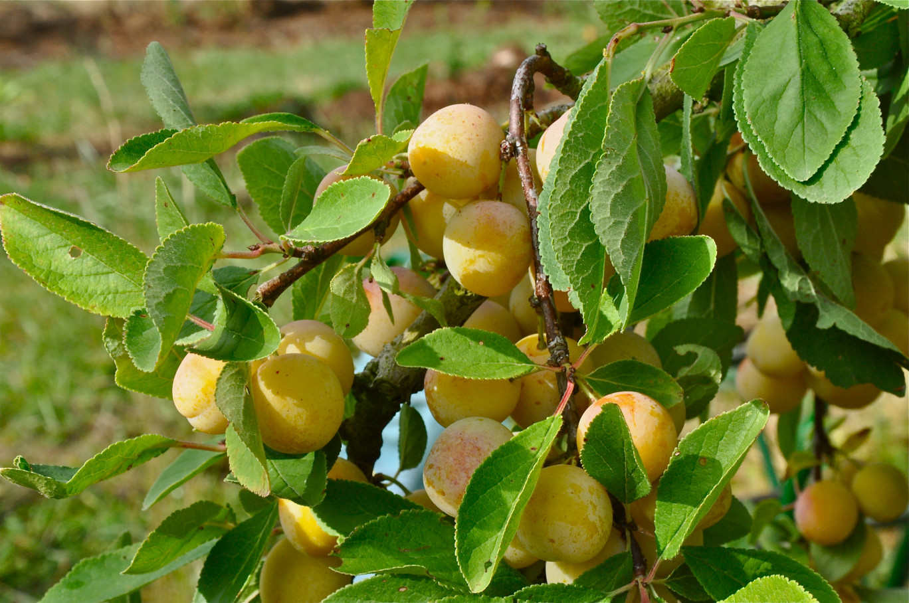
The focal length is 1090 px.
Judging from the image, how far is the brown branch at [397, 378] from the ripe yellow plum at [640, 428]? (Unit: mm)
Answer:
around 109 mm
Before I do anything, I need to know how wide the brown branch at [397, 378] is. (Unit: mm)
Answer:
around 21 mm
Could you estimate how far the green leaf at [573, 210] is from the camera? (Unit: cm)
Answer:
around 31.1 cm
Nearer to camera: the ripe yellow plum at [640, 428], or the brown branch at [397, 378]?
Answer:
the ripe yellow plum
